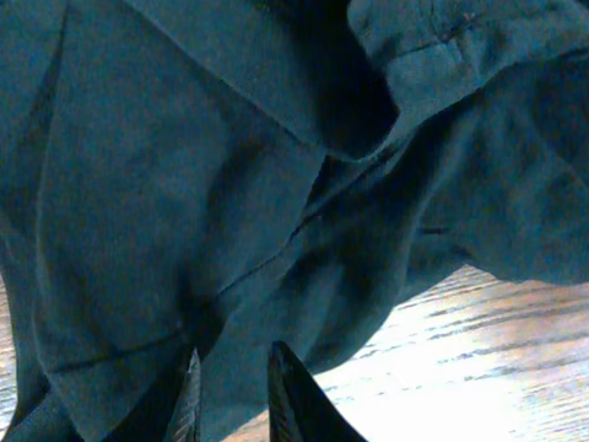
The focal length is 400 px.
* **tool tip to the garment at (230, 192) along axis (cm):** 4.3
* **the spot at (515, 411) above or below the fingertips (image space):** below
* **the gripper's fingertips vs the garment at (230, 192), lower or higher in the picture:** lower
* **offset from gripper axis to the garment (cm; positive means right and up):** -0.2, +2.7
